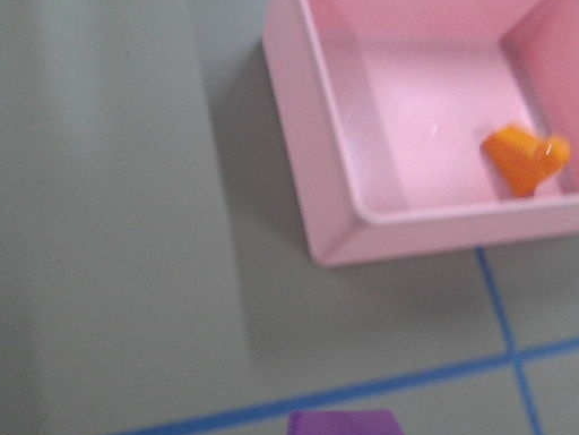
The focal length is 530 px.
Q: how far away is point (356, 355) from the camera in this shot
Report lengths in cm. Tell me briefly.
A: It's roughly 36.1 centimetres from the lens.
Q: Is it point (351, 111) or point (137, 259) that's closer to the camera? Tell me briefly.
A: That would be point (137, 259).
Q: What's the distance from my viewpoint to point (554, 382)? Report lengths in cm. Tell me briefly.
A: Point (554, 382) sits about 39.2 centimetres away.
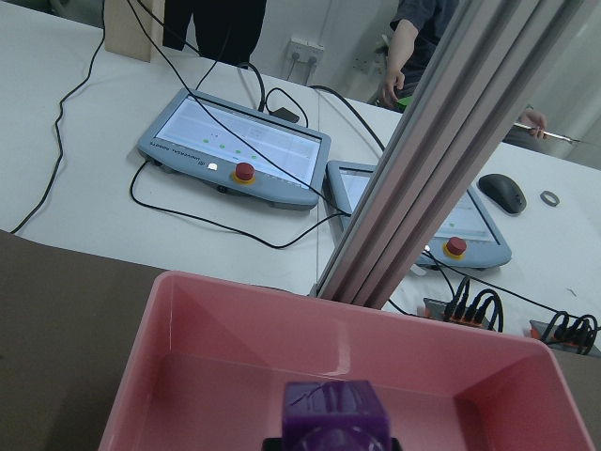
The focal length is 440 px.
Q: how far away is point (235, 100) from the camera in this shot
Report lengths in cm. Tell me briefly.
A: It's roughly 91.3 centimetres from the lens.
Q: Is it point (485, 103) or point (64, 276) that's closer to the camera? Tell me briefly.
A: That would be point (485, 103).
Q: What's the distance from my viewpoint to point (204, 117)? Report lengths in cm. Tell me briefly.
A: Point (204, 117) sits about 77.7 centimetres away.
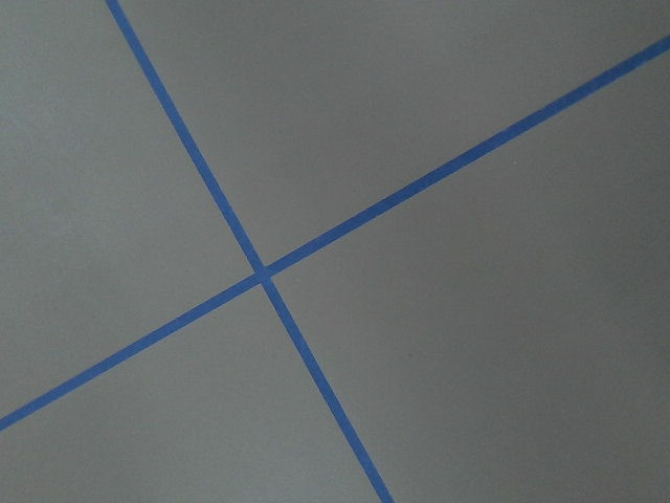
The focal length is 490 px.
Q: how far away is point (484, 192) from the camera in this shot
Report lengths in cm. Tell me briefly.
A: It's roughly 39.8 centimetres from the lens.
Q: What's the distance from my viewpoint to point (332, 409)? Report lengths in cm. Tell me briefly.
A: Point (332, 409) sits about 42.3 centimetres away.
